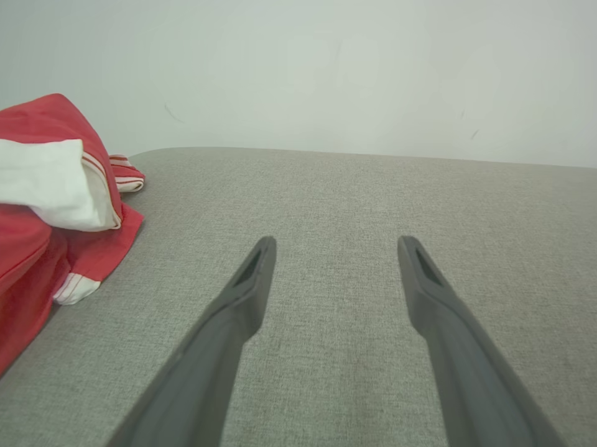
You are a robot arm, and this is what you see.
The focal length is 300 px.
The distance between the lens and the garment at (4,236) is 20 cm.
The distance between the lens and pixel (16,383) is 19 cm.
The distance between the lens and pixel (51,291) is 23 cm.
